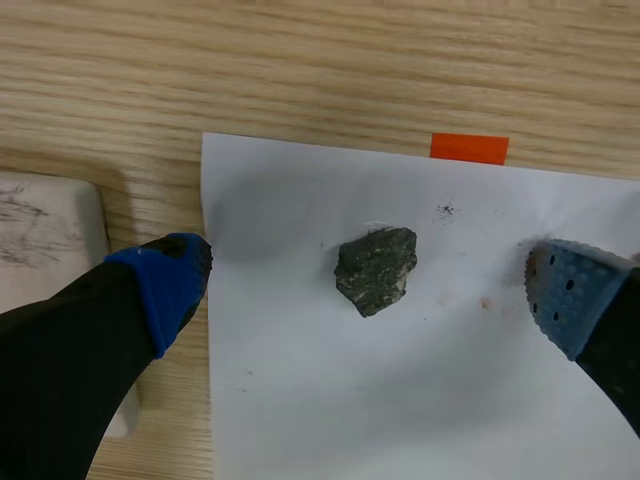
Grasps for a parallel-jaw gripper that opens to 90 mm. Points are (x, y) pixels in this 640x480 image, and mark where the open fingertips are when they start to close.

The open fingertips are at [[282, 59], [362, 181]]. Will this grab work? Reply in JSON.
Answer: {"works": false, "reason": "misses"}

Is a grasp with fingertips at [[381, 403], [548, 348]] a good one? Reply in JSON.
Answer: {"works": false, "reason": "misses"}

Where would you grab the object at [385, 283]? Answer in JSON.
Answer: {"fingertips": [[339, 208], [417, 305]]}

